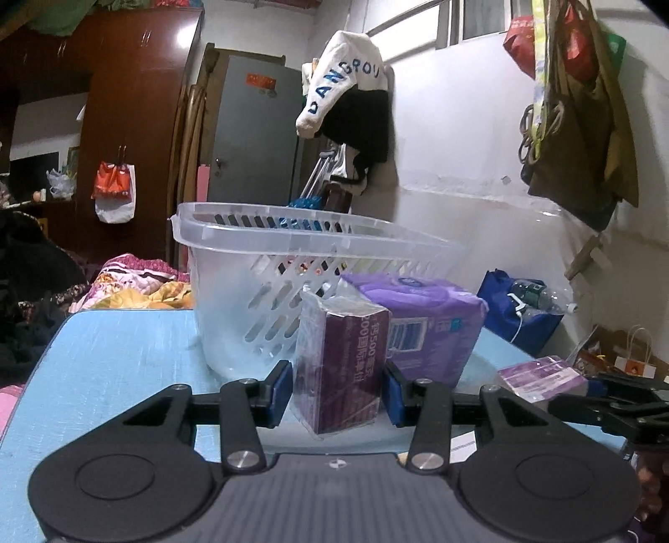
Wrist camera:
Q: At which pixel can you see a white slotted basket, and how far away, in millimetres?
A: (268, 267), 211 millimeters
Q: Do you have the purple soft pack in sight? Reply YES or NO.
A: YES
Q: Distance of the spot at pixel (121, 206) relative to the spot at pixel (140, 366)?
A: approx. 2209 millimeters
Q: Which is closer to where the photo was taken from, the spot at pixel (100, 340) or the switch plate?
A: This photo doesn't show any switch plate.
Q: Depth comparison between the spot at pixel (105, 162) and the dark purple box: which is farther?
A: the spot at pixel (105, 162)
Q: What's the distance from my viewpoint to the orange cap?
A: No orange cap in view, so I can't say.
